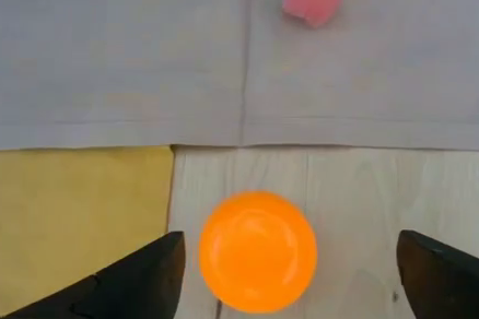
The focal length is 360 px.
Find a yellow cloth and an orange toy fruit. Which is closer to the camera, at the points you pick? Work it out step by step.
Yellow cloth: pixel (20, 219), depth: about 17.4 cm
Orange toy fruit: pixel (258, 249), depth: about 13.7 cm
Depths: 13.7 < 17.4
Answer: orange toy fruit
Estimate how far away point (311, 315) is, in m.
0.159
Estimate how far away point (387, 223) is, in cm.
17.1
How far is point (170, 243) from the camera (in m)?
0.094
